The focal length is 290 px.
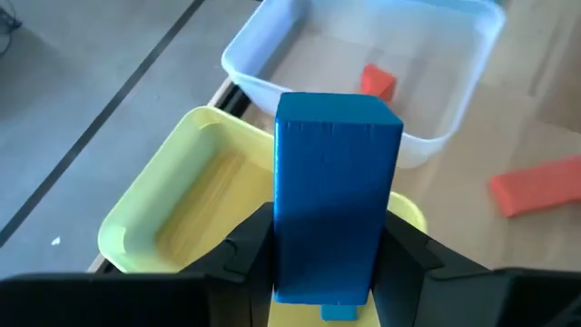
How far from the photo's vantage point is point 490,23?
21.1 centimetres

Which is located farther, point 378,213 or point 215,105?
point 215,105

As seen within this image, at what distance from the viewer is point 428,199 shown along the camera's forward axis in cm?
22.7

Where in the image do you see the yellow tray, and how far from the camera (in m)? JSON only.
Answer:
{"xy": [163, 209], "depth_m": 0.247}

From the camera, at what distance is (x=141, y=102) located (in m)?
1.533

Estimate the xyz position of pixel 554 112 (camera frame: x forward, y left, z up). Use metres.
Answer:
(0.233, -0.210, 0.043)

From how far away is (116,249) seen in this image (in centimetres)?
20.3

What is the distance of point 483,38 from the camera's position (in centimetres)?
22.3

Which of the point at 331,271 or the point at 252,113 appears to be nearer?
the point at 331,271

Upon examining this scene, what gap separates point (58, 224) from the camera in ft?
4.368

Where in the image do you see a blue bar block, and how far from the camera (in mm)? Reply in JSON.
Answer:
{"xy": [336, 182], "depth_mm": 71}

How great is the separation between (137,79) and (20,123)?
739mm

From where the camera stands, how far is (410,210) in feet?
0.540

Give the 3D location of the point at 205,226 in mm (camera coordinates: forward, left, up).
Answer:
(254, 75, -52)

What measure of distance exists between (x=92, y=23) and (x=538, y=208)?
2.486m

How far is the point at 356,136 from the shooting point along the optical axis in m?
0.067

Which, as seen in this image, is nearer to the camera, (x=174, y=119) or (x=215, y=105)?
(x=215, y=105)

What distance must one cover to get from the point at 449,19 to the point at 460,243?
0.175m

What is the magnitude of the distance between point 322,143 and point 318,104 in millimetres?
16
